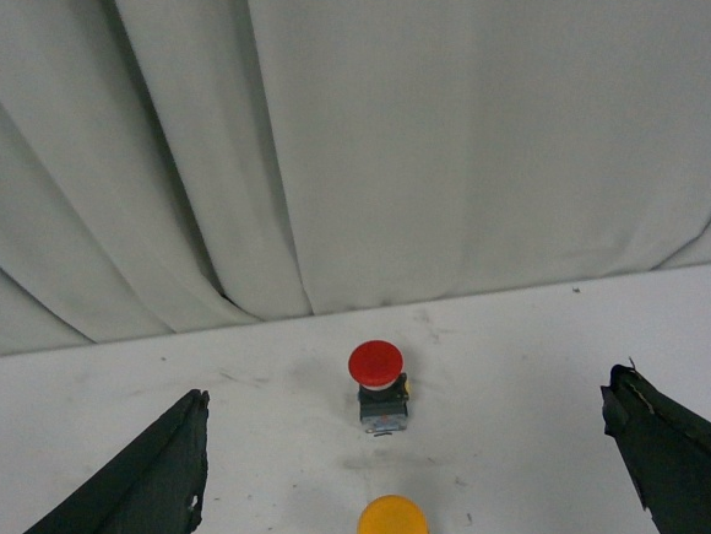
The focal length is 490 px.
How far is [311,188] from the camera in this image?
340 millimetres

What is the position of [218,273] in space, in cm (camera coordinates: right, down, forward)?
(-11.4, 0.5, 40.4)

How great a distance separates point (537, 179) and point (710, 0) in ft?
0.439

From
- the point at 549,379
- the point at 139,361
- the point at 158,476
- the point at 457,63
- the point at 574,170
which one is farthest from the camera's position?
the point at 139,361

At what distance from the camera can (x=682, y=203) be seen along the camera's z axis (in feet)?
1.274

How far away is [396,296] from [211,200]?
0.641 feet

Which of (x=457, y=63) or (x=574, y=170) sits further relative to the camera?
(x=574, y=170)

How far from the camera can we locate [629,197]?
37.9 cm

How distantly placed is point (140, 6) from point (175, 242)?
16.5 centimetres

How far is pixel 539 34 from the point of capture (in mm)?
282

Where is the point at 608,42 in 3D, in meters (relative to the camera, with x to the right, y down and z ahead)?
(0.147, -0.130, 0.287)

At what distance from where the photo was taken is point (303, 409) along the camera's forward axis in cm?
40.4

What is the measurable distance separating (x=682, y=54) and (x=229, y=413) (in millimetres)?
410

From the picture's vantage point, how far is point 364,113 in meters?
0.306

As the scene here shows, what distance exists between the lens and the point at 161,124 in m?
0.300

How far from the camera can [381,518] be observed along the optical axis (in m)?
0.260

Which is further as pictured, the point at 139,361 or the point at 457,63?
the point at 139,361

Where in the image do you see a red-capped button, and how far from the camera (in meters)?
(378, 381), 0.329 meters
